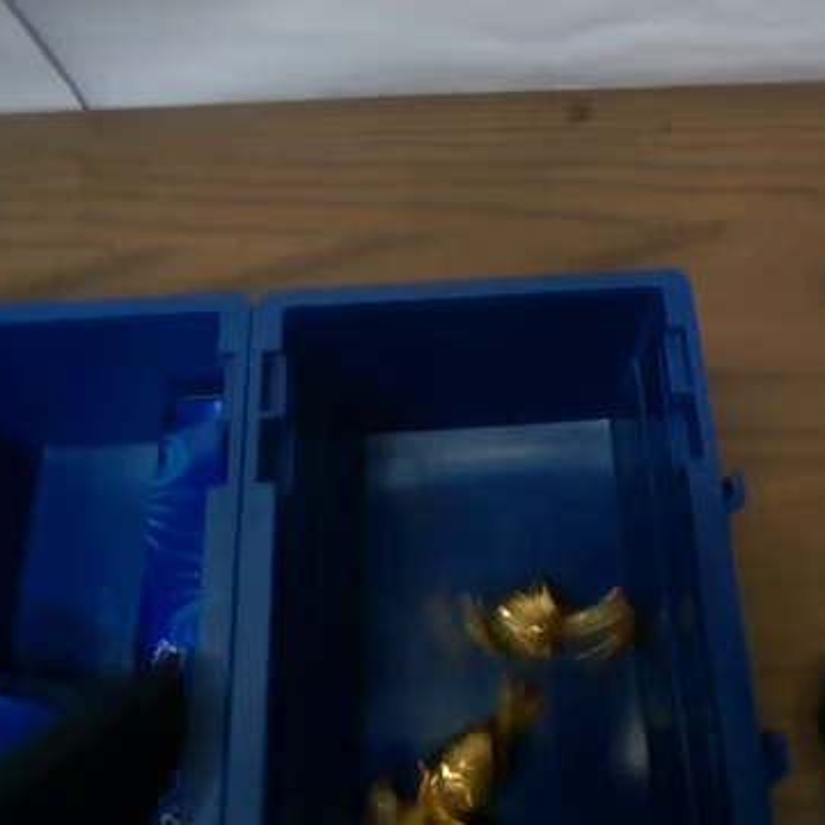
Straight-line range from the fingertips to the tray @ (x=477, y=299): 3.7 inches.
